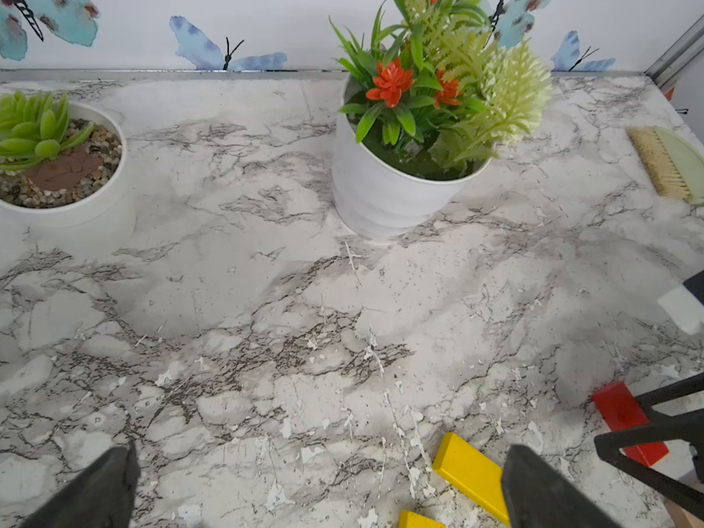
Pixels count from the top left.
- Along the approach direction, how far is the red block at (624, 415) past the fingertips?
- 15.5 cm
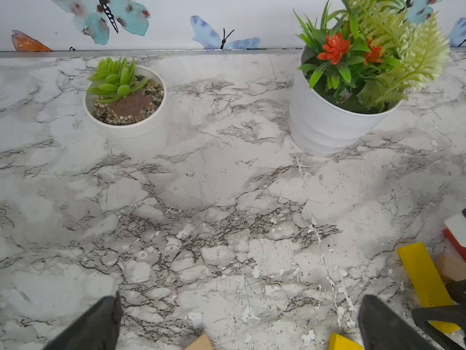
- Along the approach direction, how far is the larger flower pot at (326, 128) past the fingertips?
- 22.4 cm
